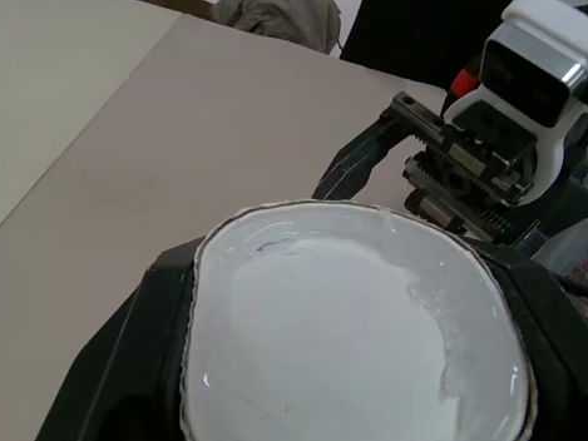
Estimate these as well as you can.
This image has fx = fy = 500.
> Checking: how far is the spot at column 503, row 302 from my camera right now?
6.8 centimeters.
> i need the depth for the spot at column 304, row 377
6.3 centimeters.
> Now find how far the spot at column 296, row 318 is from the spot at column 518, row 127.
17.7 centimeters.
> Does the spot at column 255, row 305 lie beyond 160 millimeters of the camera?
No.
